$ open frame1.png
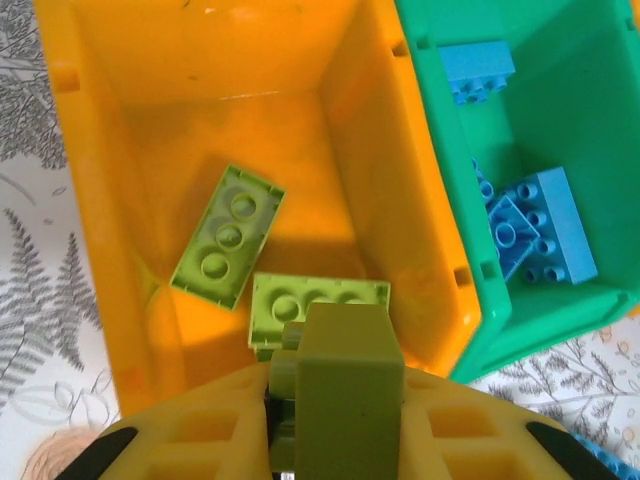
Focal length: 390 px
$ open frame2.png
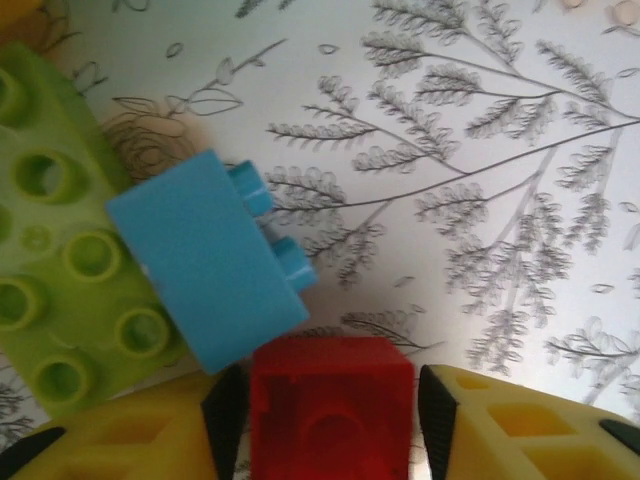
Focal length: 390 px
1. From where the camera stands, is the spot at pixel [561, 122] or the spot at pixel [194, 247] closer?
The spot at pixel [194, 247]
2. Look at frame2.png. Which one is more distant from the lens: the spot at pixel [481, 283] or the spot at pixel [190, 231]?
The spot at pixel [481, 283]
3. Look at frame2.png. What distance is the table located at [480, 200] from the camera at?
10.2 centimeters
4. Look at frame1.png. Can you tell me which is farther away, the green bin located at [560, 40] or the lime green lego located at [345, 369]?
The green bin
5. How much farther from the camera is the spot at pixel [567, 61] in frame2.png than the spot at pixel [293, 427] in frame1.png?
2.7 centimeters
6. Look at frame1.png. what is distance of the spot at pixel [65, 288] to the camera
17.6 centimeters
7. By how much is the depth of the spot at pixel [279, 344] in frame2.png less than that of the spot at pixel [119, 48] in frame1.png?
4.6 centimeters
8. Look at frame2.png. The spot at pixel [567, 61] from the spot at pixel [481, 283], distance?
6.4 centimeters
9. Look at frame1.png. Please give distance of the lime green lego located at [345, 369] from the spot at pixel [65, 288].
16.4 centimeters
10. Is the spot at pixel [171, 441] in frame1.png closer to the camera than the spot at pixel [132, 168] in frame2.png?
Yes
